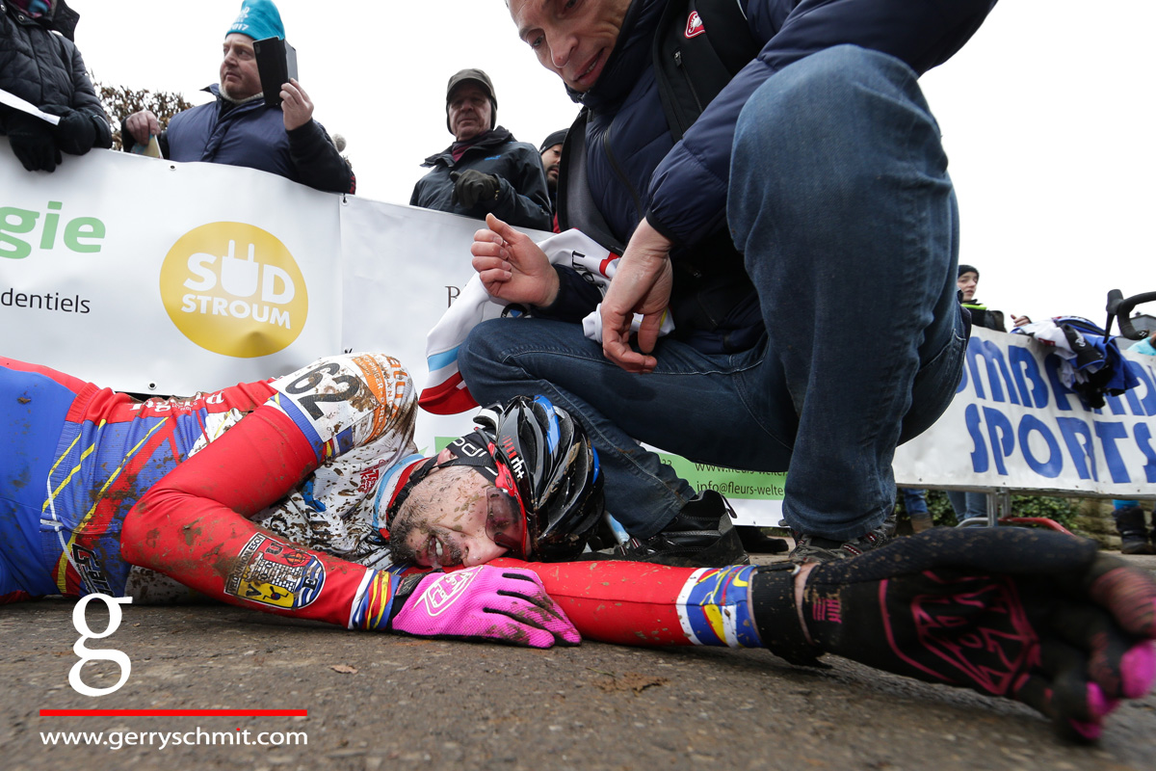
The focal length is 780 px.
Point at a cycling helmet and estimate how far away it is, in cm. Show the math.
Location: (530, 476)
Edges: (474, 421), (594, 527)
Size in the image = √((594 − 474)² + (527 − 421)²) = 160 px
Physical size ≈ 22.5 cm
Depth = focal length × physical size / size in the image = 780 × 22.5 / 160 = 109.7 cm
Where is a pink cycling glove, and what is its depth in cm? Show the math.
Location: (482, 607)
Edges: (394, 598), (567, 619)
Size in the image = √((567 − 394)² + (619 − 598)²) = 174 px
Physical size ≈ 20.7 cm
Depth = focal length × physical size / size in the image = 780 × 20.7 / 174 = 92.8 cm
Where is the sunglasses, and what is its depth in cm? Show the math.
Location: (504, 520)
Edges: (491, 486), (518, 556)
Size in the image = √((518 − 491)² + (556 − 486)²) = 75 px
Physical size ≈ 10.2 cm
Depth = focal length × physical size / size in the image = 780 × 10.2 / 75 = 106.1 cm
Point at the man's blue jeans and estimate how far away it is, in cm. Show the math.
Location: (816, 300)
Edges: (618, 518), (937, 129)
Size in the image = √((937 − 618)² + (518 − 129)²) = 503 px
Physical size ≈ 58.5 cm
Depth = focal length × physical size / size in the image = 780 × 58.5 / 503 = 90.7 cm
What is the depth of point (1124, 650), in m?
0.567
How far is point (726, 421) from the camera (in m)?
1.206
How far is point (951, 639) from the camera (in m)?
0.677
